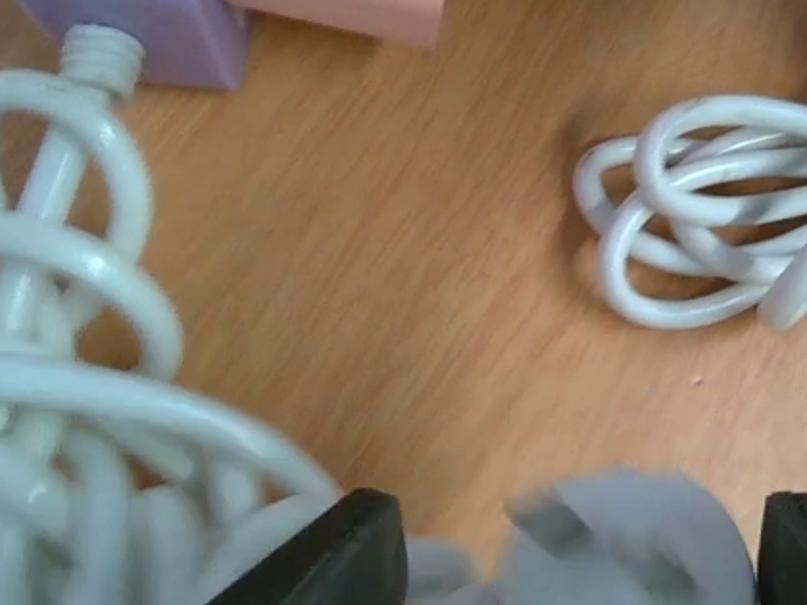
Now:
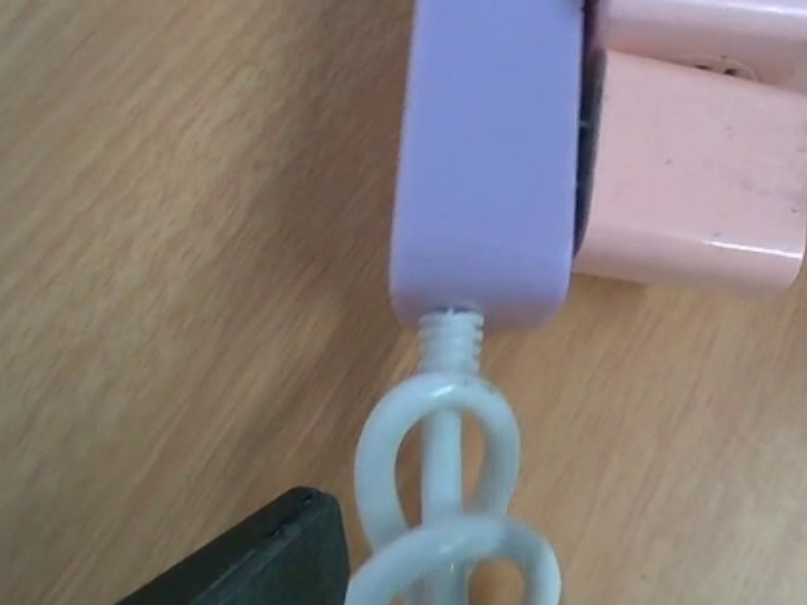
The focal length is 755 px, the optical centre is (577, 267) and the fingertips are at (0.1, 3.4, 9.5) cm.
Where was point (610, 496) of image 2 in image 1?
[307, 261]
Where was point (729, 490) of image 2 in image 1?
[435, 262]
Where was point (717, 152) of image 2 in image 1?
out of view
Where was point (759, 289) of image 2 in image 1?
[412, 17]
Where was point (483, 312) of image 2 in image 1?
[134, 34]
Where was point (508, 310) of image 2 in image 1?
[159, 37]
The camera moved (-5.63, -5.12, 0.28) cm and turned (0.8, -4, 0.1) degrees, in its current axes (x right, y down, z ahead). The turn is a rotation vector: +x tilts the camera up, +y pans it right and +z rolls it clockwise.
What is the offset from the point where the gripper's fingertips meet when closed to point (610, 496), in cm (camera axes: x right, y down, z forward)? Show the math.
Same point in image 1: (307, 261)
Lens distortion: small
Without the rotation = (307, 261) rotated by (-0.8, 4, -0.1) degrees = (365, 272)
Shift in x = 365 - 610 = -245 px
Pixels from centre = 365 - 577 = -212 px
Depth = (focal length · move right - pixels from centre · move ahead) / shift = (755 · (-5.63) - (-212) · 0.28) / (-245) = (-4250.65 - (-59.36)) / (-245) = -4191.29 / (-245) = 17.1 cm
Right of the camera = (x - centre x) · depth / focal length = (610 - 577) · 17.1 / 755 = 0.7 cm
Down from the camera = (y - centre y) · depth / focal length = (496 - 267) · 17.1 / 755 = 5.2 cm
From the fingertips = (right, down, depth) - fingertips = (0.7, 5.2, 17.1) - (0.1, 3.4, 9.5) = (0.6, 1.8, 7.6) cm
If I closed now, would that point be between the fingertips? no
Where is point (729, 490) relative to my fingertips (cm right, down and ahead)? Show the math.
Same point in image 1: (435, 262)
Lens distortion: small
Without the rotation = (435, 262) rotated by (-0.8, 4, -0.1) degrees = (489, 273)
Shift in x = 489 - 729 = -240 px
Pixels from centre = 489 - 577 = -88 px
Depth = (focal length · move right - pixels from centre · move ahead) / shift = (755 · (-5.63) - (-88) · 0.28) / (-240) = (-4250.65 - (-24.64)) / (-240) = -4226.01 / (-240) = 17.6 cm
Right of the camera = (x - centre x) · depth / focal length = (729 - 577) · 17.6 / 755 = 3.5 cm
Down from the camera = (y - centre y) · depth / focal length = (490 - 267) · 17.6 / 755 = 5.2 cm
From the fingertips = (right, down, depth) - fingertips = (3.5, 5.2, 17.6) - (0.1, 3.4, 9.5) = (3.4, 1.8, 8.1) cm
If I closed now, would that point be between the fingertips? no
